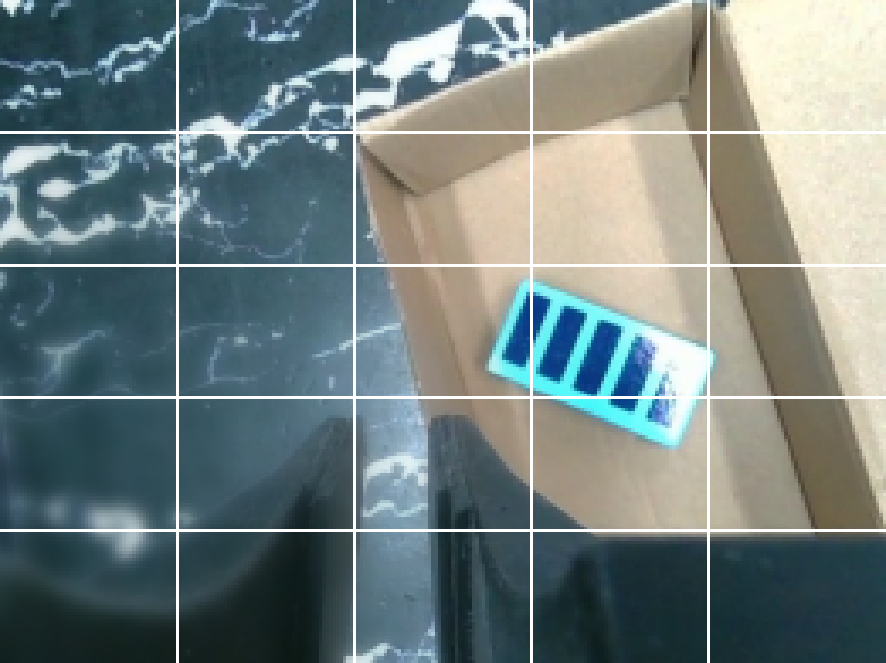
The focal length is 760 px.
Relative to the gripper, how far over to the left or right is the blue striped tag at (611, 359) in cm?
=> 5.9 cm right
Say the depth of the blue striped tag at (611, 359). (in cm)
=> 21.2 cm
